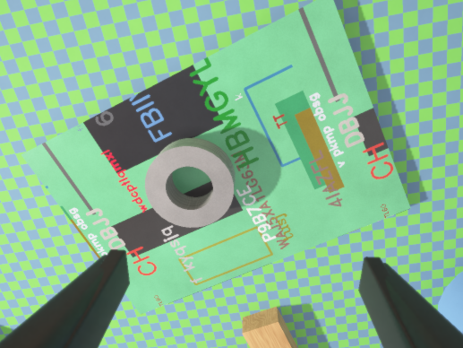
### How far must the jaws travel forward to reach the level of the surface at column 81, row 33?
about 14 cm

### Operator question: how far should I jog the arm left/right and up/down to center on the block @ column 270, row 338?
2 cm to the right, 17 cm down

### Can you tell me the distance from the gripper's fingers to the book?
about 13 cm

